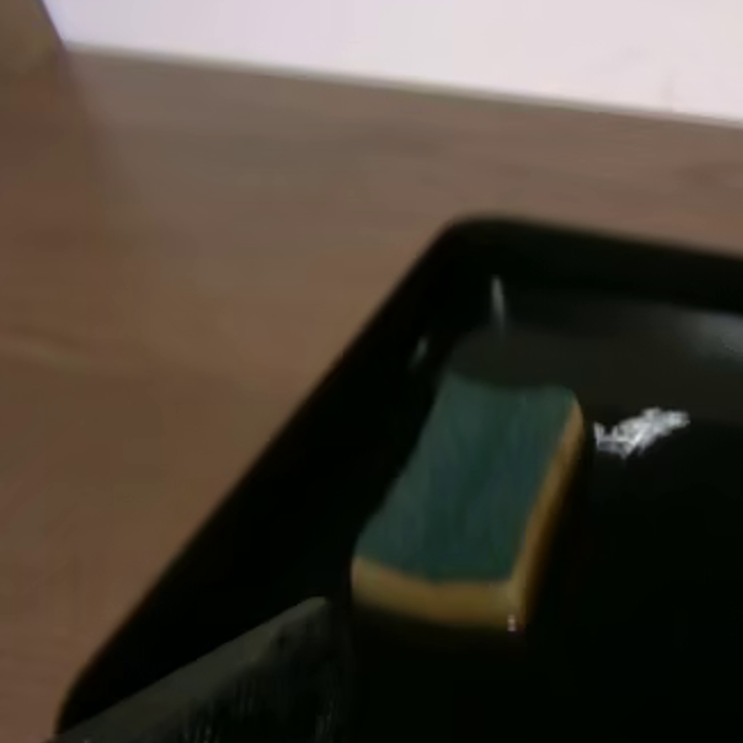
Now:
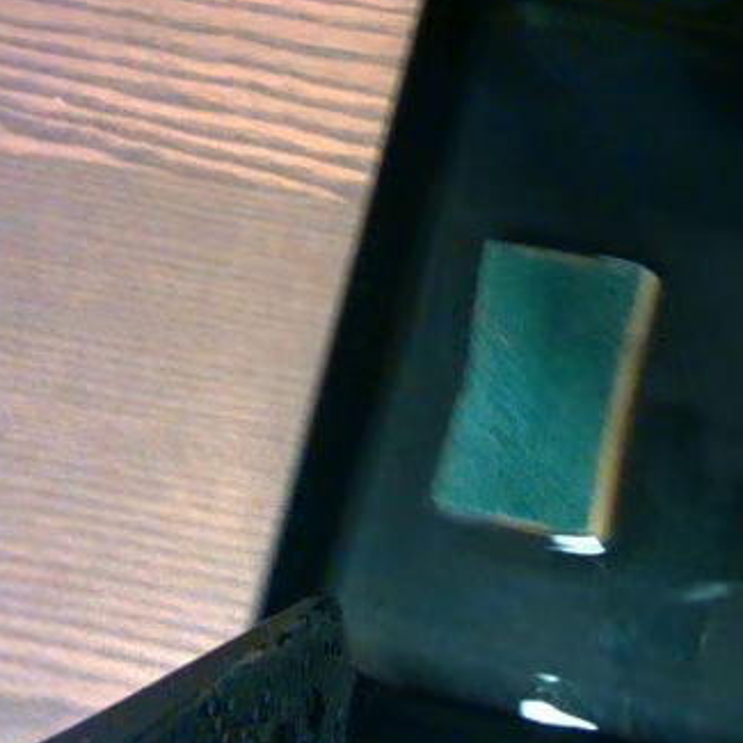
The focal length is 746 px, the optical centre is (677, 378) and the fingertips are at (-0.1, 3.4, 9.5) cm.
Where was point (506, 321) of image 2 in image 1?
[454, 425]
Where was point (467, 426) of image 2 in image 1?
[402, 498]
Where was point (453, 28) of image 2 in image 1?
[443, 272]
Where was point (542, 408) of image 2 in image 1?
[475, 489]
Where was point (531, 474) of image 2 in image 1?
[459, 531]
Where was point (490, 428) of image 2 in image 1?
[423, 501]
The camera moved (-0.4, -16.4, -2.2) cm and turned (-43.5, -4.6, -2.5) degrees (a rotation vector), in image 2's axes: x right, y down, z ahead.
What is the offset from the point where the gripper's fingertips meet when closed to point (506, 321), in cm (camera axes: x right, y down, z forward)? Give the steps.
Match in image 1: (454, 425)
Lens distortion: small
With the camera's turn undone = (454, 425) rotated by (43.5, 4.6, 2.5) degrees = (477, -251)
Parallax in y = -251 - 321 = -572 px
Pixels from centre = -251 - 378 = -629 px
Depth = (focal length × move down - pixels from centre × move ahead) / parallax = (746 × (-16.4) - (-629) × (-2.2)) / (-572) = (-12234.4 - 1383.8) / (-572) = -13618.2 / (-572) = 23.8 cm
Right of the camera = (x - centre x) × depth / focal length = (506 - 677) × 23.8 / 746 = -5.5 cm
Down from the camera = (y - centre y) × depth / focal length = (321 - 378) × 23.8 / 746 = -1.8 cm
From the fingertips = (right, down, depth) - fingertips = (-5.5, -1.8, 23.8) - (-0.1, 3.4, 9.5) = (-5.4, -5.2, 14.3) cm
Between the fingers? no
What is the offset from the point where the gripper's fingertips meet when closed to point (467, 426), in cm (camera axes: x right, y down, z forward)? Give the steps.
Match in image 1: (402, 498)
Lens distortion: small
With the camera's turn undone = (402, 498) rotated by (43.5, 4.6, 2.5) degrees = (432, -141)
Parallax in y = -141 - 426 = -567 px
Pixels from centre = -141 - 378 = -519 px
Depth = (focal length × move down - pixels from centre × move ahead) / parallax = (746 × (-16.4) - (-519) × (-2.2)) / (-567) = (-12234.4 - 1141.8) / (-567) = -13376.2 / (-567) = 23.6 cm
Right of the camera = (x - centre x) × depth / focal length = (467 - 677) × 23.6 / 746 = -6.6 cm
Down from the camera = (y - centre y) × depth / focal length = (426 - 378) × 23.6 / 746 = 1.5 cm
From the fingertips = (right, down, depth) - fingertips = (-6.6, 1.5, 23.6) - (-0.1, 3.4, 9.5) = (-6.5, -1.9, 14.1) cm
Between the fingers? no
